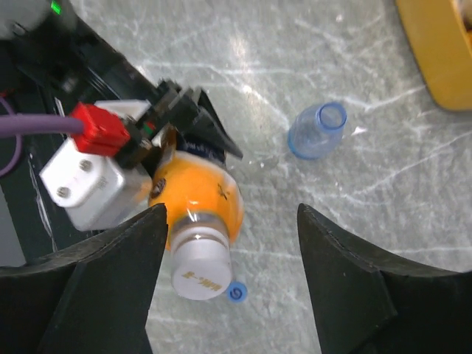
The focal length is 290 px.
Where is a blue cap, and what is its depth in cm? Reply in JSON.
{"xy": [236, 293], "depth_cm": 46.2}
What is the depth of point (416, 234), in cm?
46.3
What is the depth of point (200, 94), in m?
0.242
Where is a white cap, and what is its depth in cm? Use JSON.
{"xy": [199, 269], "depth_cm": 13.6}
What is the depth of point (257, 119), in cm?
45.6
